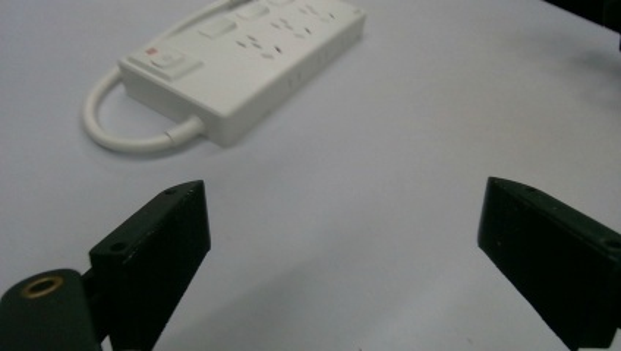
> Seen from the camera, which is farther off, the power strip at pixel 243,62 or the point at 337,277? Reply in plain English.
Looks like the power strip at pixel 243,62.
> Seen from the camera, which is farther off, the point at 239,170 or the point at 426,141? Reply in plain English.
Looks like the point at 426,141.
> Seen from the camera, which is farther off, the point at 440,48 or the point at 339,32? Reply in plain English.
Looks like the point at 440,48.
> Seen from the camera, which is farther off, the point at 503,263 or the point at 350,85? Reply in plain English.
Looks like the point at 350,85.
> Measure the point at 239,170 to the power strip at pixel 243,62, straight line. Reply in plain English.
My estimate is 81 mm.
> Any idea how far the point at 337,277 is from the point at 503,263? Reply in plain English.
I get 78 mm.
